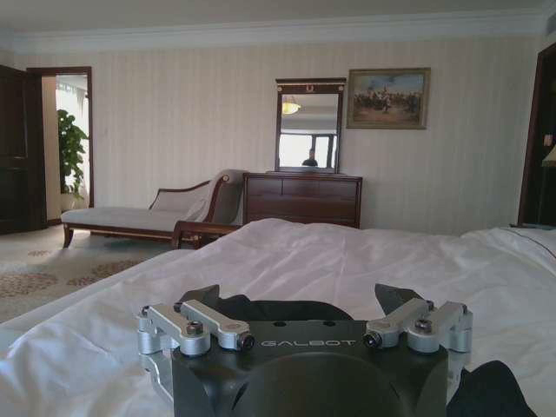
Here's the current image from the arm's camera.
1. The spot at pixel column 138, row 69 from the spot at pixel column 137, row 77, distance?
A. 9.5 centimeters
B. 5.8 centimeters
A
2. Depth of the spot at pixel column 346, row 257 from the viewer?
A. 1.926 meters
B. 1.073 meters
B
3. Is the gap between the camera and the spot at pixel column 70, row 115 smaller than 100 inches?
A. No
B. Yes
A
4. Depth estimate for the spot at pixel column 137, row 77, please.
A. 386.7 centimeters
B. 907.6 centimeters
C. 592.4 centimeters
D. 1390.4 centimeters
A
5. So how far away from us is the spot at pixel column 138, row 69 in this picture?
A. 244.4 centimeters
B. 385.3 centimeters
B
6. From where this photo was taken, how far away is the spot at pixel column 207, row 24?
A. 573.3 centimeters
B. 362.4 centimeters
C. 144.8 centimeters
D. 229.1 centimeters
B
